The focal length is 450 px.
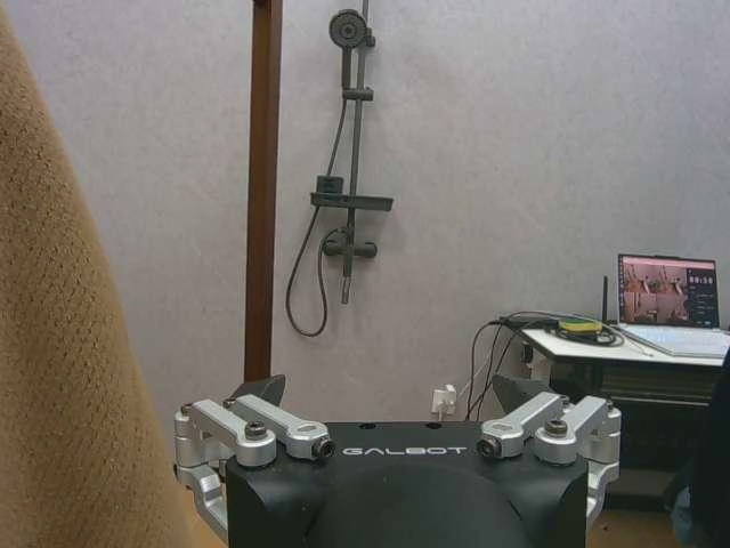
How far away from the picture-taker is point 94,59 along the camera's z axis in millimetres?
1554

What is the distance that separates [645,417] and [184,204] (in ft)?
5.259

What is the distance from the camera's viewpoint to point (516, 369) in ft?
5.334

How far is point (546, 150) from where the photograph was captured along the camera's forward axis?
1.585 m

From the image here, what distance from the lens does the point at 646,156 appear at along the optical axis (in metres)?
1.586

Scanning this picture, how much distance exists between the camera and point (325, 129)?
1.581 m

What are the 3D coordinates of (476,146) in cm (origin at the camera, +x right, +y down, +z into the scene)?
(38.5, -47.4, 158.6)

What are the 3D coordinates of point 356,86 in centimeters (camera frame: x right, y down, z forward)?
(-3.7, -66.3, 152.7)

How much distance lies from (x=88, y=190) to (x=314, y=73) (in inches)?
35.85

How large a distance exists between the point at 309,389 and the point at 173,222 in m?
0.792

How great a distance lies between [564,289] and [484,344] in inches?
14.00

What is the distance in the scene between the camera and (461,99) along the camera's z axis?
5.140 feet

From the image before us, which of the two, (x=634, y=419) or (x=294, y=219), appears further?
(x=294, y=219)

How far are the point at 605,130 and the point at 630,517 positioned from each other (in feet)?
4.096

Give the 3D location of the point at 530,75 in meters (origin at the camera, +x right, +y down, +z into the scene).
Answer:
(0.570, -0.713, 1.555)

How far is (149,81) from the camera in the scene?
1563 mm

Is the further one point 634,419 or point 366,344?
point 366,344

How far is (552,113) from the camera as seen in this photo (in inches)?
61.81

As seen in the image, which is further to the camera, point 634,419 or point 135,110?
point 135,110

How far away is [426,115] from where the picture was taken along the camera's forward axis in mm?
1574

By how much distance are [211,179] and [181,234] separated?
22.6cm
